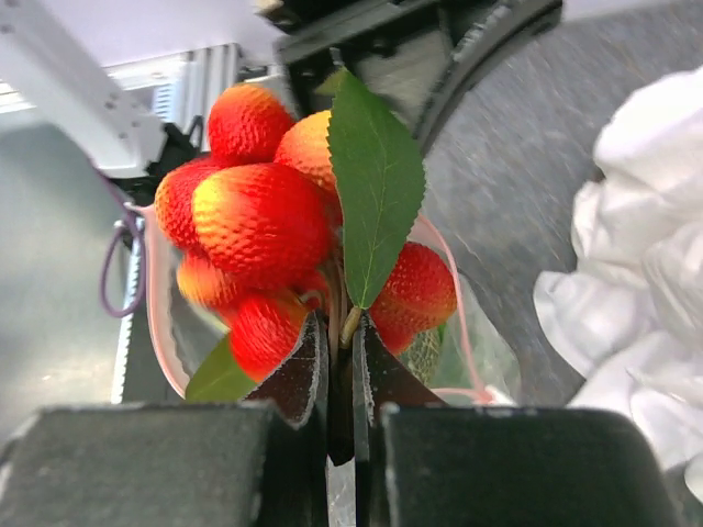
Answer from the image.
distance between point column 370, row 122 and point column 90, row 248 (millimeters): 573
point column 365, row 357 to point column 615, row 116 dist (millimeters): 528
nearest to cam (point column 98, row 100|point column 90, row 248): point column 98, row 100
